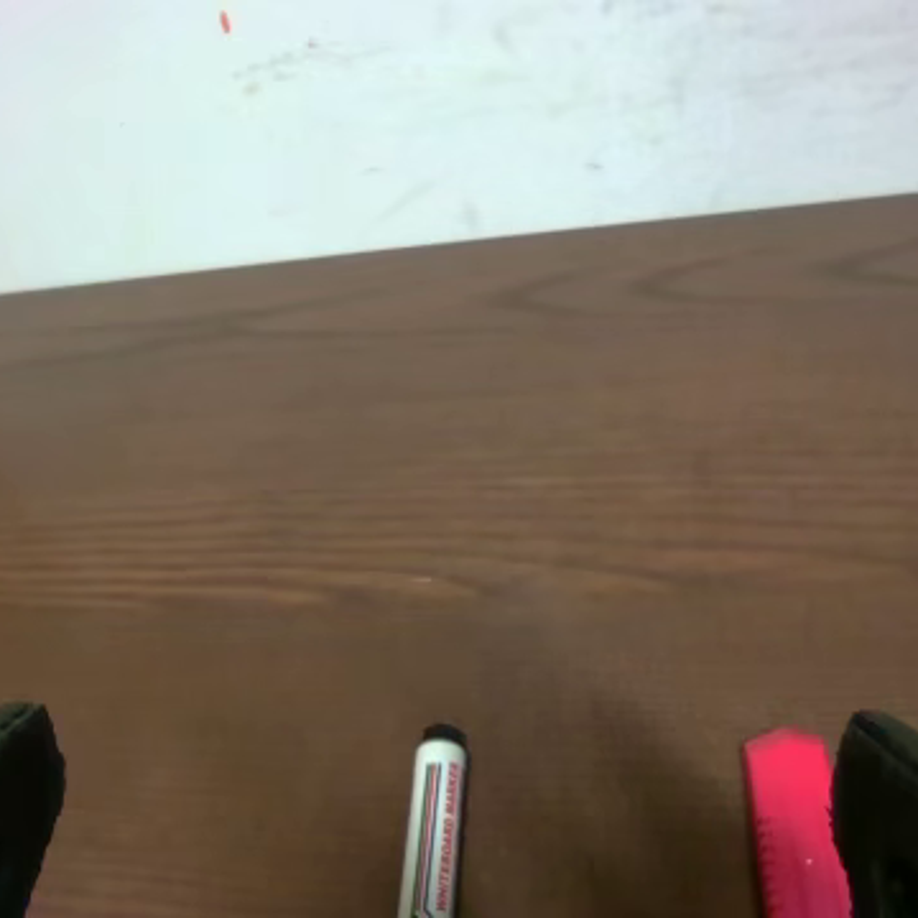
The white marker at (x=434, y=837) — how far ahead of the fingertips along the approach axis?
It's 3.7 inches.

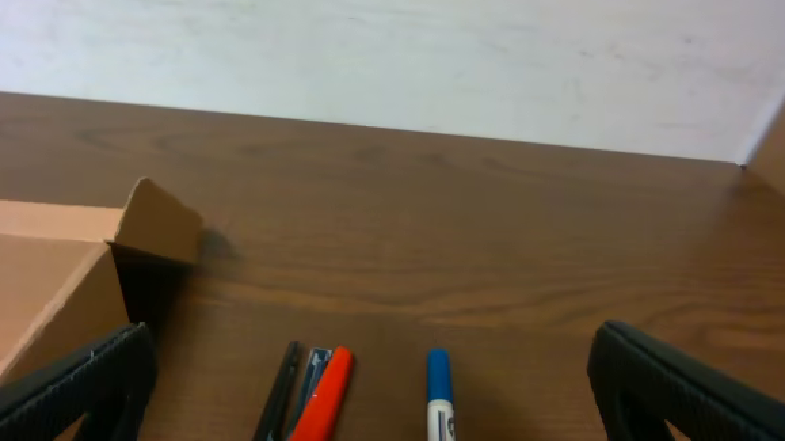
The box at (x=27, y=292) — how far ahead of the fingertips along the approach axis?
It's 4.6 inches.

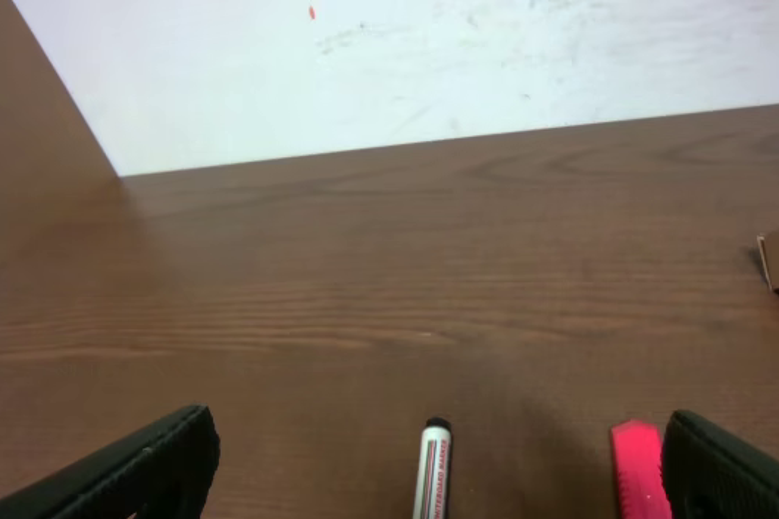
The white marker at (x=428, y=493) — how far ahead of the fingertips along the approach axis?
It's 3.5 inches.

